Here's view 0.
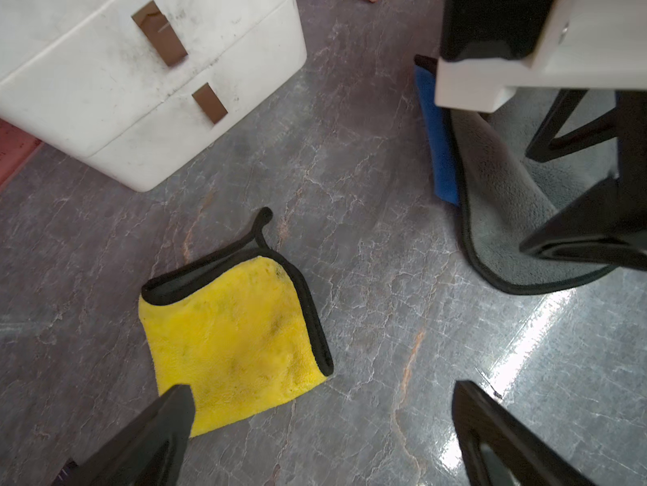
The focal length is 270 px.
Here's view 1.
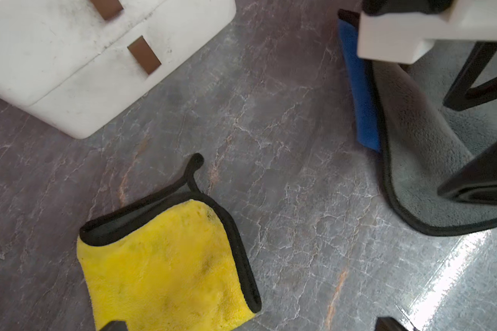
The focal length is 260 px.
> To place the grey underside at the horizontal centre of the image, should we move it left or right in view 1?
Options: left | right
left
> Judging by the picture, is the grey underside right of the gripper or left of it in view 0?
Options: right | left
right
